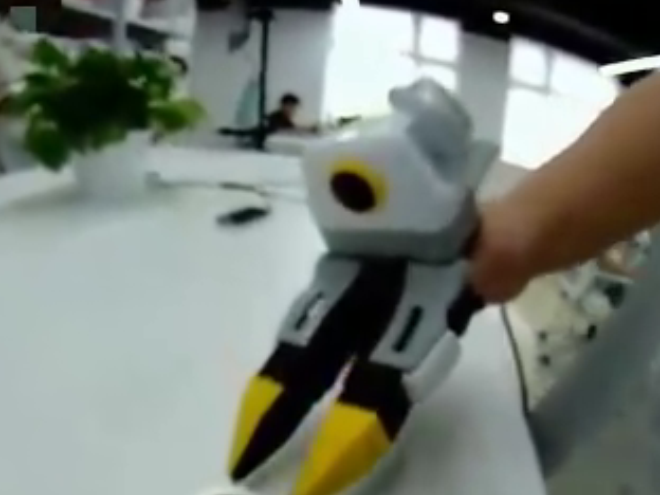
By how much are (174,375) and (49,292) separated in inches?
7.15

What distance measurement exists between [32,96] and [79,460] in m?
0.678

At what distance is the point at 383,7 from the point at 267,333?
503.1 centimetres

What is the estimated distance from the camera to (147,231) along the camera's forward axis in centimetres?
56.3

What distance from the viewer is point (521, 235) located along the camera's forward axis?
0.837 feet

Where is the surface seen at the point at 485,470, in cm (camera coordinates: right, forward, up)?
(9.4, 22.2, -11.7)

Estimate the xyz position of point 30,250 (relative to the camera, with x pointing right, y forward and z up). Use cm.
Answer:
(-34.9, 45.0, 1.2)

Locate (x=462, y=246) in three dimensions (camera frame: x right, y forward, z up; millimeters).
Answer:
(66, 220, 3)

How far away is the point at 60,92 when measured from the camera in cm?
62.1

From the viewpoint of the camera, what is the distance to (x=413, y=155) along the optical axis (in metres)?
0.199

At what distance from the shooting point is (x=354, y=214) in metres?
0.218

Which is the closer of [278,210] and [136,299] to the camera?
[136,299]

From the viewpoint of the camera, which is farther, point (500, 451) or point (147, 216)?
point (147, 216)

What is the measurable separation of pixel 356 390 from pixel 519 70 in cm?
512.2

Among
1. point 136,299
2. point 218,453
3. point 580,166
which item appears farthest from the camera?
point 136,299

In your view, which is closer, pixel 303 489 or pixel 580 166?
pixel 303 489

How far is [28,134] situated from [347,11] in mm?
4652

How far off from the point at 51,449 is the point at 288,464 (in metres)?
0.121

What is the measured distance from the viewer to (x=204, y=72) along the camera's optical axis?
4517mm

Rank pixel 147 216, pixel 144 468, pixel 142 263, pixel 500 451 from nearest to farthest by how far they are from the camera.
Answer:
pixel 144 468 < pixel 500 451 < pixel 142 263 < pixel 147 216

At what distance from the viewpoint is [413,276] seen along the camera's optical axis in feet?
0.709

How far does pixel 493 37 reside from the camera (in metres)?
4.363

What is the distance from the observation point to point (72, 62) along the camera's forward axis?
0.663 meters
